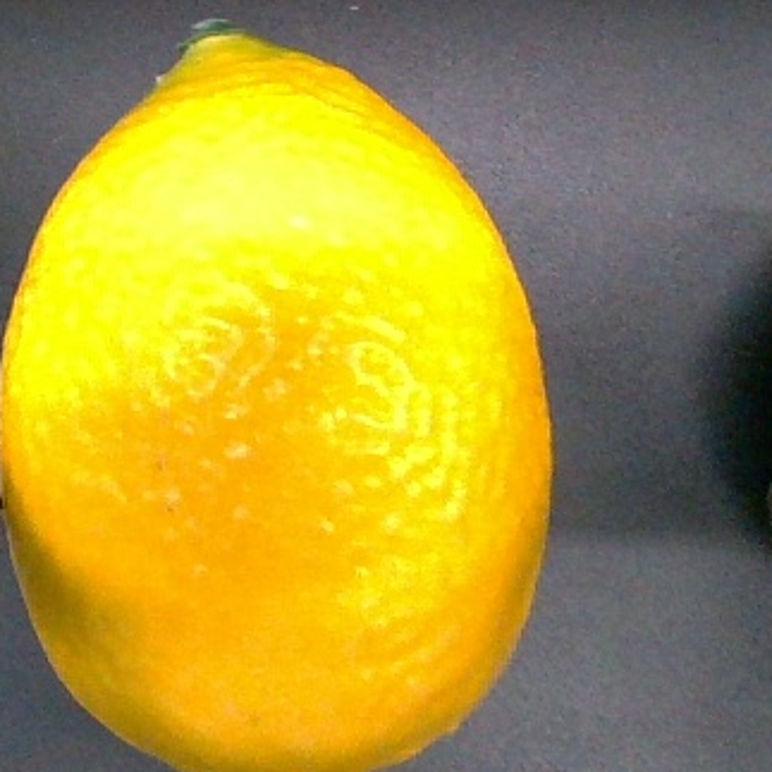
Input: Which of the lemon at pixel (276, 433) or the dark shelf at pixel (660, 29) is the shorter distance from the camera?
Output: the lemon
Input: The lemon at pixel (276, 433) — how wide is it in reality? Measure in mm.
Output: 60 mm
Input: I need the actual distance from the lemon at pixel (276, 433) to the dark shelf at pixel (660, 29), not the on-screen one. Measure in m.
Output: 0.099 m
